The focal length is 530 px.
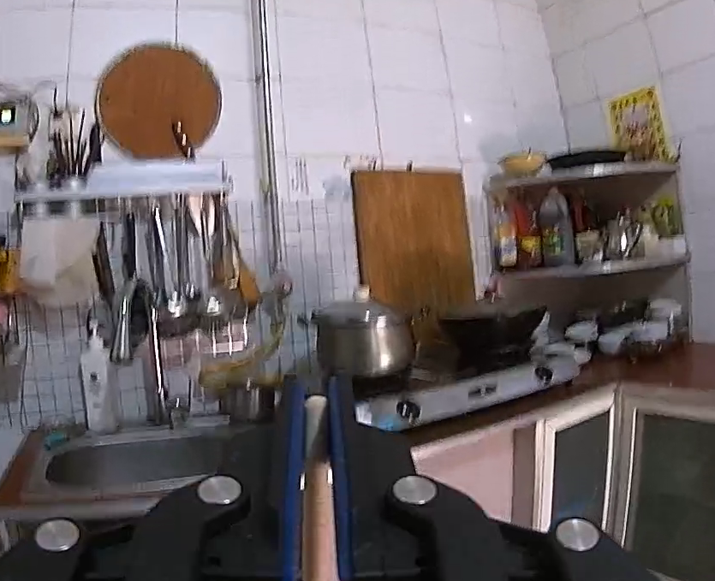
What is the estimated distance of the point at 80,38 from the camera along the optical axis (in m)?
1.267

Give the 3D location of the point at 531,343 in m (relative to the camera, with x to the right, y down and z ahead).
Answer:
(0.492, 0.154, 1.436)

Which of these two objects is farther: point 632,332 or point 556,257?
point 556,257

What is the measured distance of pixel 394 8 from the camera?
5.730 ft

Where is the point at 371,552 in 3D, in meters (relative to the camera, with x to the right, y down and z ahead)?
(0.003, 0.039, 0.071)

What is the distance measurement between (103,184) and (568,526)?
1404 mm

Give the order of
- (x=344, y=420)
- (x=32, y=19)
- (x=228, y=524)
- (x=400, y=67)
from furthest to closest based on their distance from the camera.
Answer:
(x=400, y=67) → (x=32, y=19) → (x=344, y=420) → (x=228, y=524)

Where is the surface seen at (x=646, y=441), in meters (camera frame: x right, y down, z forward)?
(0.809, 0.430, 1.276)

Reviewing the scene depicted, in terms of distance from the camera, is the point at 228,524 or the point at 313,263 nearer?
the point at 228,524

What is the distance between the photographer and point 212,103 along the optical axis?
1432 millimetres

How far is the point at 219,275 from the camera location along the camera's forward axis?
4.595 feet

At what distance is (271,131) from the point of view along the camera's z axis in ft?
4.954

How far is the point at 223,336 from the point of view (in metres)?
1.414

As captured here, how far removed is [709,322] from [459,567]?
1.973 metres

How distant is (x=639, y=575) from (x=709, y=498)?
144.4 centimetres

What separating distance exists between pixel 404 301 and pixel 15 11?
1.536m

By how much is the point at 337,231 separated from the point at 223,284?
41.1 centimetres

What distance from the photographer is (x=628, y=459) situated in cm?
130.8

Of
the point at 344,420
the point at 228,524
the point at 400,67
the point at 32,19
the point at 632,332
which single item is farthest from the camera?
the point at 400,67

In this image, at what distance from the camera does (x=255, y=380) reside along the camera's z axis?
1.428m

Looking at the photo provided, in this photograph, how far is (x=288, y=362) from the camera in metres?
1.504

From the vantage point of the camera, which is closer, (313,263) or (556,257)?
(313,263)

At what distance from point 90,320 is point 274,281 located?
20.58 inches
